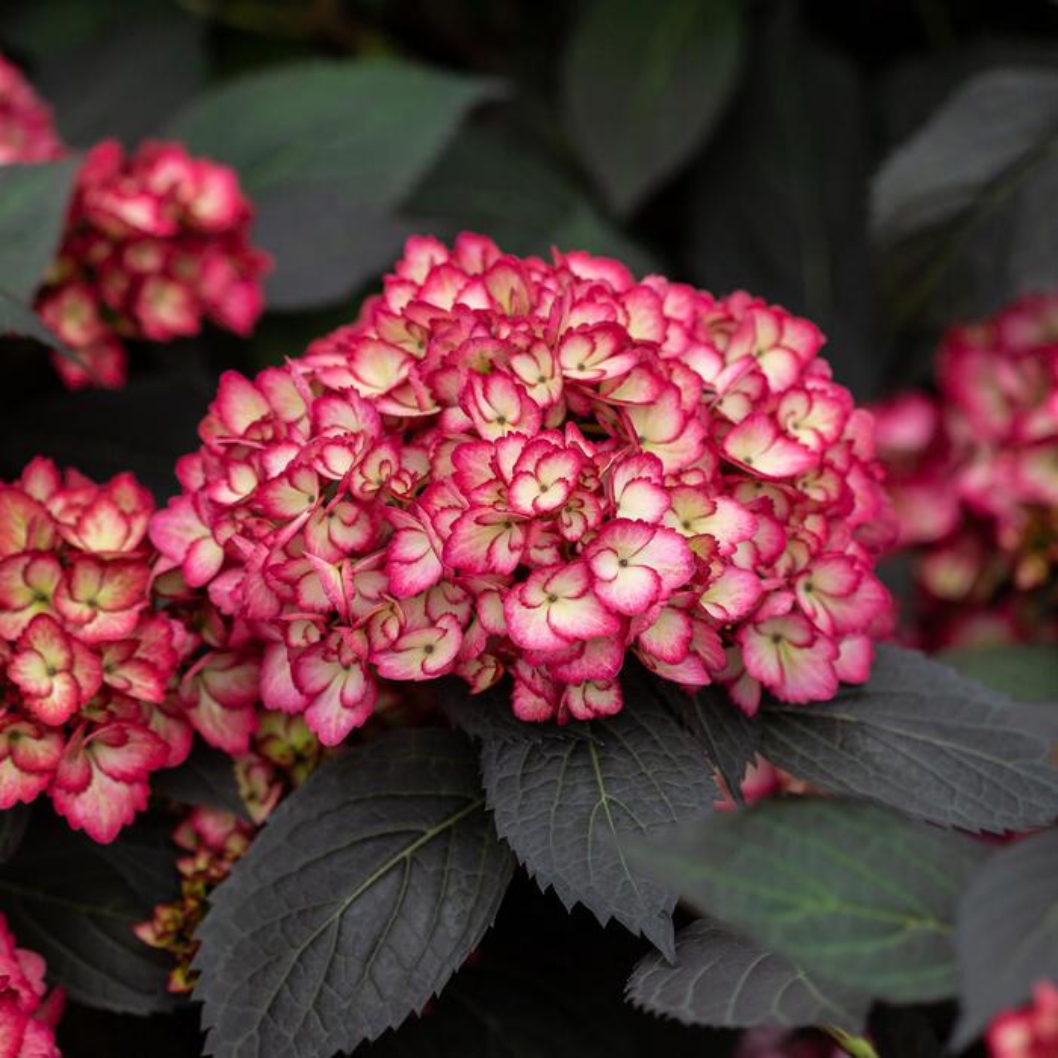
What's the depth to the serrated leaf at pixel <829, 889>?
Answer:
49.2 centimetres
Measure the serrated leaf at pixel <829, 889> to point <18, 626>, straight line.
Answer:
22.8 centimetres
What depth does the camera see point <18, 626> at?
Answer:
57.7 centimetres
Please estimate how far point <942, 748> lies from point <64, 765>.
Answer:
24.3 centimetres
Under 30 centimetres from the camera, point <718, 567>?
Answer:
Nope
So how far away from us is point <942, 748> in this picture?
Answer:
60.8 centimetres
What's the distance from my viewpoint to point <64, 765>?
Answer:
57.8 centimetres
